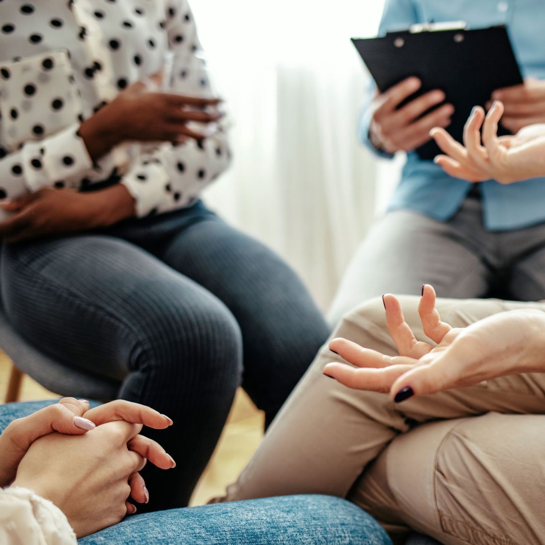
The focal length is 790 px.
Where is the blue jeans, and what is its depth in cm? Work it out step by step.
Pixel: (168, 324)
Edge pixels: (0, 257), (302, 374)
Size in pixels = √((302 - 0)² + (374 - 257)²) = 324 px
Physical size ≈ 43.3 cm
Distance from the camera = focal length × physical size / size in pixels = 790 × 43.3 / 324 = 105.6 cm
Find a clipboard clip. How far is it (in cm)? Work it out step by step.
Pixel: (438, 27)
Edge pixels: (409, 30), (468, 24)
Size in pixels = √((468 - 409)² + (30 - 24)²) = 59 px
Physical size ≈ 8.5 cm
Distance from the camera = focal length × physical size / size in pixels = 790 × 8.5 / 59 = 113.8 cm
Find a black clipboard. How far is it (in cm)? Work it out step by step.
Pixel: (445, 68)
Edge pixels: (360, 55), (521, 75)
Size in pixels = √((521 - 360)² + (75 - 55)²) = 162 px
Physical size ≈ 23.2 cm
Distance from the camera = focal length × physical size / size in pixels = 790 × 23.2 / 162 = 113.1 cm
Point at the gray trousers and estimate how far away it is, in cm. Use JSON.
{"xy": [495, 259], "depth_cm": 130.0}
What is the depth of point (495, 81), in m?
1.152
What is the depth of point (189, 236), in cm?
123.6
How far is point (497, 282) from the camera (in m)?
1.301
